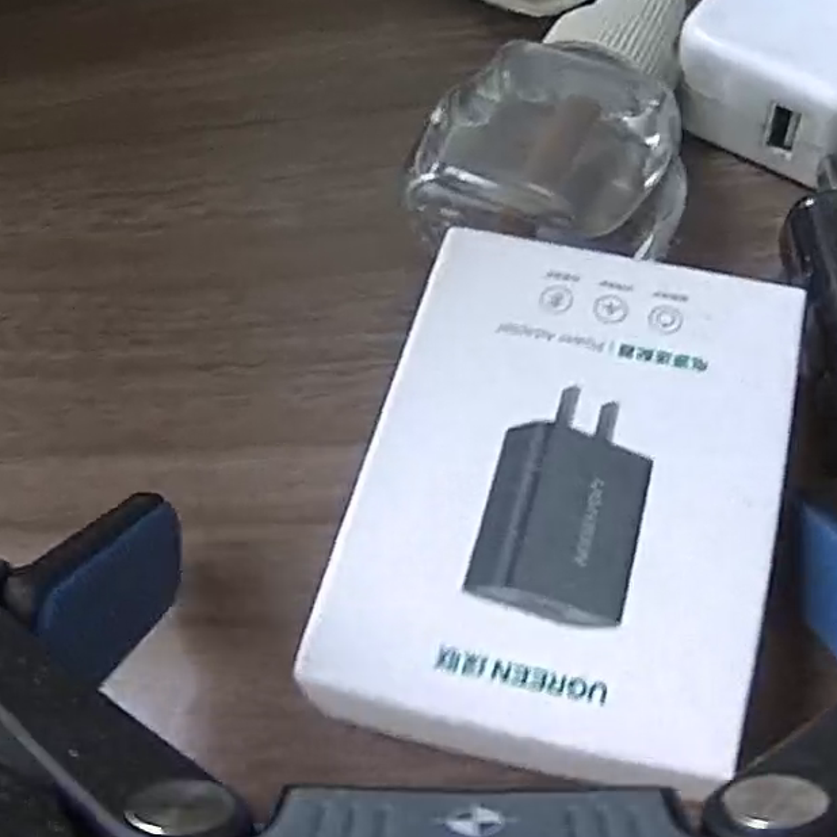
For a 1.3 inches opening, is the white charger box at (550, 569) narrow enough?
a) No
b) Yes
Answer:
a) No
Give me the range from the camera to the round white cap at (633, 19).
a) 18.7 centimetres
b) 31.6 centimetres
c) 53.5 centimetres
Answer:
a) 18.7 centimetres
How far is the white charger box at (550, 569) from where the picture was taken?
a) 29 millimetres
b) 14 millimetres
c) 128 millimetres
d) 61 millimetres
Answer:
c) 128 millimetres
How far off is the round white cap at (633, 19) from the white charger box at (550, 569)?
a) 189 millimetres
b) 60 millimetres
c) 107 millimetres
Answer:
c) 107 millimetres
